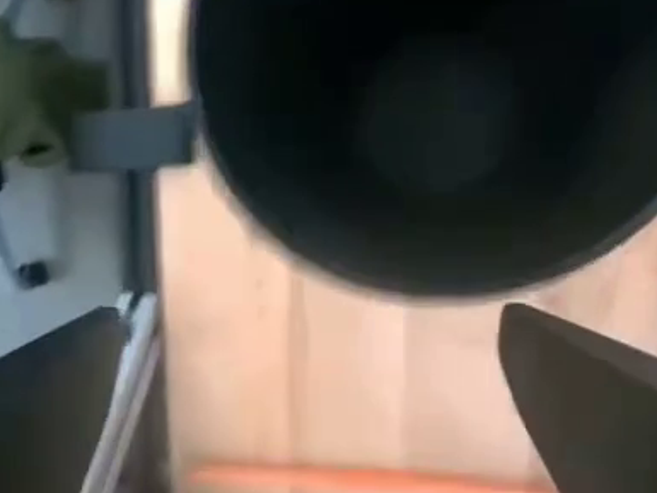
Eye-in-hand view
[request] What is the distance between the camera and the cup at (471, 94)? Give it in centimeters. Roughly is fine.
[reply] Approximately 20 cm
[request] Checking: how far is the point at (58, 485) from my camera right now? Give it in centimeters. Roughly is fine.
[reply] Approximately 8 cm
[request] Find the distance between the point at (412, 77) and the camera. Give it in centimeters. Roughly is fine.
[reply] Approximately 21 cm
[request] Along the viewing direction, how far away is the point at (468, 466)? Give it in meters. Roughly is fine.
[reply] Approximately 0.22 m
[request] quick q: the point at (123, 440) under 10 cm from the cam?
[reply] No
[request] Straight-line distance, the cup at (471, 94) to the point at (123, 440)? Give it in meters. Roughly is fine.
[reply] Approximately 0.20 m
